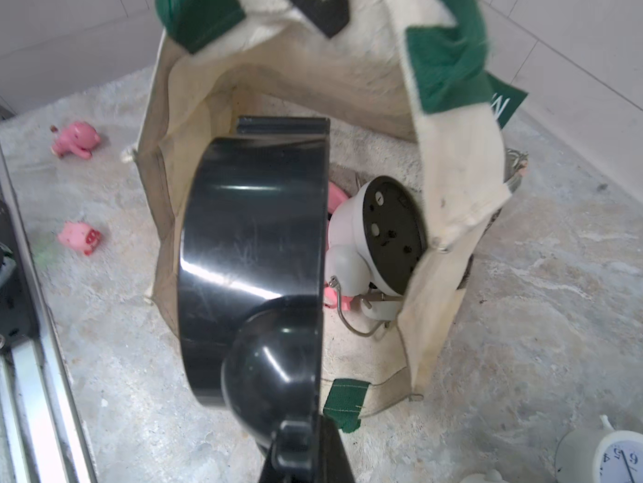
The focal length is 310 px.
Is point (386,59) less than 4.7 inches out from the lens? No.
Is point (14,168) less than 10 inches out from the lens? No.
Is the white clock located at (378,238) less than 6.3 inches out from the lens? No.
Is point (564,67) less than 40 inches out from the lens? Yes.
